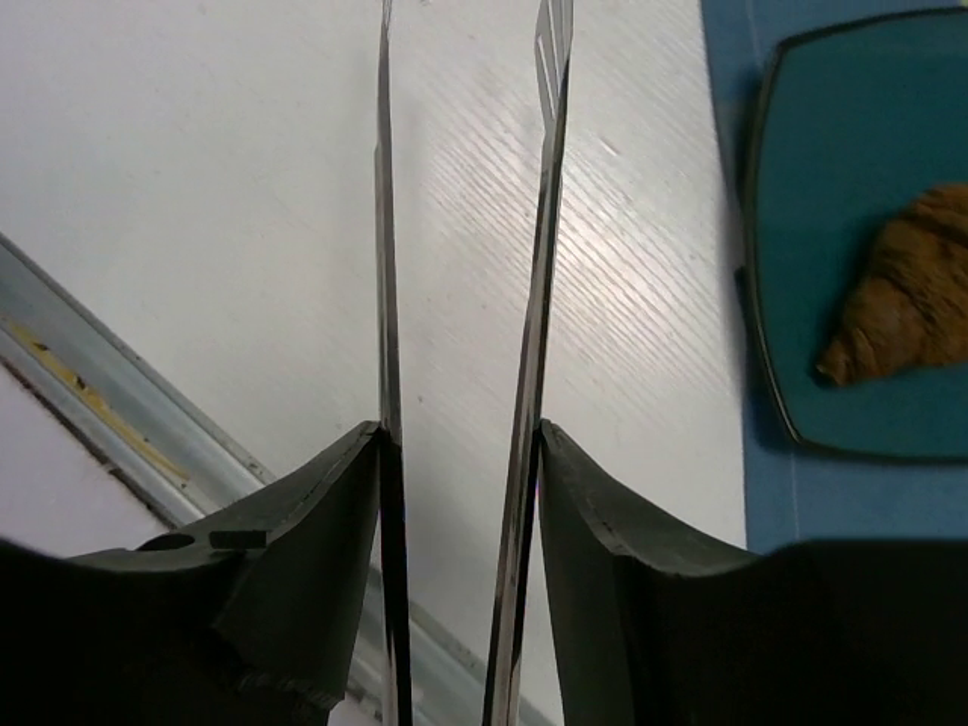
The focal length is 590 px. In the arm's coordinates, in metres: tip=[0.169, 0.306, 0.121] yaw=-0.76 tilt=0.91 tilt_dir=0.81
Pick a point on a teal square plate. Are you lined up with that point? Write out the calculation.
Teal square plate: pixel (862, 114)
Spot straight below the gripper: (471, 416)
Error right in the picture ≈ 0.160 m
Error up in the picture ≈ 0.126 m
Picture right, in the arm's axes = (cos(yaw), sin(yaw)) = (cos(-0.76), sin(-0.76)) = (0.725, -0.689)
Picture up, in the arm's axes = (-sin(yaw), cos(yaw)) = (0.689, 0.725)
Move = error right × picture right + error up × picture up = 0.160 × (0.725, -0.689) + 0.126 × (0.689, 0.725) = (0.203, -0.019) m
New position = tip + move = (0.169, 0.306) + (0.203, -0.019) = (0.372, 0.287) m
Length of the move = √(0.203² + (-0.019)²) = 0.204 m
Lined up (within 0.02 m)? 0.204 ≥ 0.02, so no
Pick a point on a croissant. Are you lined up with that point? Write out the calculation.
Croissant: pixel (905, 310)
Spot straight below the gripper: (471, 416)
Error right in the picture ≈ 0.164 m
Error up in the picture ≈ 0.043 m
Picture right, in the arm's axes = (cos(yaw), sin(yaw)) = (cos(-0.76), sin(-0.76)) = (0.725, -0.689)
Picture up, in the arm's axes = (-sin(yaw), cos(yaw)) = (0.689, 0.725)
Move = error right × picture right + error up × picture up = 0.164 × (0.725, -0.689) + 0.043 × (0.689, 0.725) = (0.149, -0.082) m
New position = tip + move = (0.169, 0.306) + (0.149, -0.082) = (0.318, 0.224) m
Length of the move = √(0.149² + (-0.082)²) = 0.170 m
Lined up (within 0.02 m)? 0.170 ≥ 0.02, so no
